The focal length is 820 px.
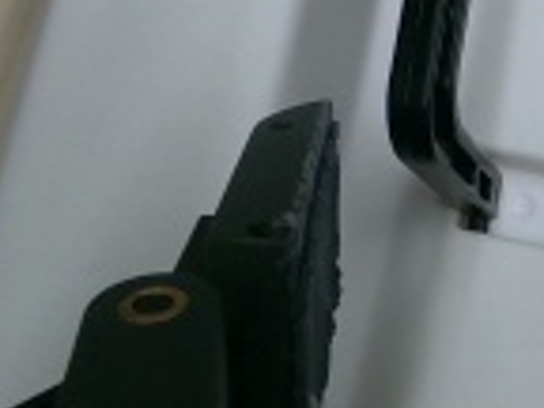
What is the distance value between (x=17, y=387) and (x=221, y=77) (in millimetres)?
62

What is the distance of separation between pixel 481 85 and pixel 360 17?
0.087 ft

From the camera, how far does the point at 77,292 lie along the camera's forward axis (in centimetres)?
14.0

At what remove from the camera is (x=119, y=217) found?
146mm

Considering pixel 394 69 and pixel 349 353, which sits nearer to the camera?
pixel 394 69

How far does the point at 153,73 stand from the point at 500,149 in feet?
0.215

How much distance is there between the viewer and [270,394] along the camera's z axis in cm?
7.9

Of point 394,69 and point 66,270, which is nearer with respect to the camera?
point 394,69

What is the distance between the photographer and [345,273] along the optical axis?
0.476 ft

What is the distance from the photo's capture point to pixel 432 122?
0.112m

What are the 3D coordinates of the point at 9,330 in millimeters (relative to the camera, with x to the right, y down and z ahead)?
(-38, 18, 132)

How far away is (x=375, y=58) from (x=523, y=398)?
0.217ft

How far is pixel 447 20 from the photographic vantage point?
0.332 feet

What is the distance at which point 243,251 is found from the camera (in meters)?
0.076

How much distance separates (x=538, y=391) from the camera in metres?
0.139

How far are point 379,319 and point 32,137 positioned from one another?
2.67 inches

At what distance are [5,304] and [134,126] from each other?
0.036 meters

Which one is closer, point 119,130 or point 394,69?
point 394,69

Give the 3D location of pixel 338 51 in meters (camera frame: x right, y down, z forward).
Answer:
(0.013, -0.029, 0.152)

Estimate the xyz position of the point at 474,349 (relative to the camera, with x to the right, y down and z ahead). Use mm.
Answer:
(35, 25, 141)

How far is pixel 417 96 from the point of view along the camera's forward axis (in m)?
0.107
